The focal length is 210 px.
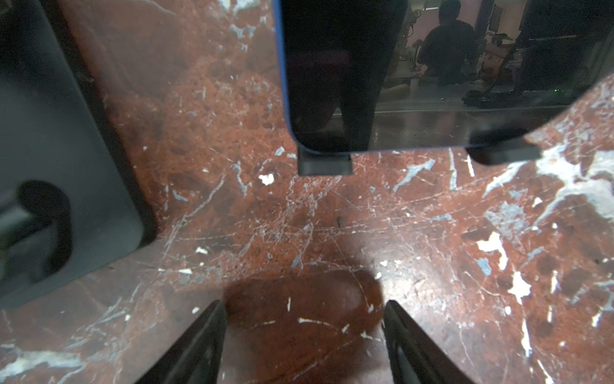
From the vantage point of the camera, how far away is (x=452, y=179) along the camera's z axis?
0.098 meters

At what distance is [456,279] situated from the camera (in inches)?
3.94

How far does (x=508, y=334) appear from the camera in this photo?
0.335 feet

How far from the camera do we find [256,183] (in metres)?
0.096

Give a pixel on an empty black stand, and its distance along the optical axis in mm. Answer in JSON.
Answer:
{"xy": [66, 133], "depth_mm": 87}

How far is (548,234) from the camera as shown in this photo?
0.329 ft

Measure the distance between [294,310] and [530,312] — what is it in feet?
0.367

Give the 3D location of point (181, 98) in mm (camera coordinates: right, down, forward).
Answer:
(-54, -38, 93)

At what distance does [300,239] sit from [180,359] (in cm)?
5.5

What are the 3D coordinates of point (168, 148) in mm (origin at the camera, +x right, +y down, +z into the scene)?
(-60, -17, 94)

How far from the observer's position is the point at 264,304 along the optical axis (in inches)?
3.85

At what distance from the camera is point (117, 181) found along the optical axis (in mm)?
87

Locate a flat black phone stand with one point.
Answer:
[325,164]

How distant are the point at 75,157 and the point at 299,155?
96 millimetres

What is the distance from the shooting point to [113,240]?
8.8 centimetres

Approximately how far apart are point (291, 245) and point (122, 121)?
0.295 feet

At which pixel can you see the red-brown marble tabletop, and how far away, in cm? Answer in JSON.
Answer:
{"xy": [299, 232], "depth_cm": 9.7}
